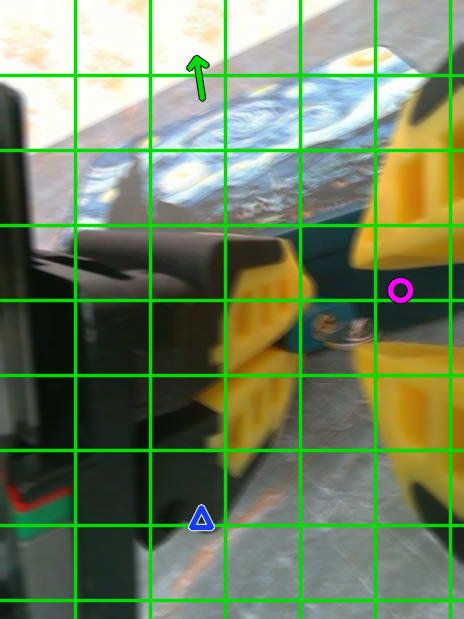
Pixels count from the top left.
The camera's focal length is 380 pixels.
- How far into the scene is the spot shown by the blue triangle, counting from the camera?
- About 7.1 cm.
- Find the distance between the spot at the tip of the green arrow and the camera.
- About 50.8 cm.
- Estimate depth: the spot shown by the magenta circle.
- About 15.1 cm.
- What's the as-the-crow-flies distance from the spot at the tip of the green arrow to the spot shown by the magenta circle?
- About 49.8 cm.
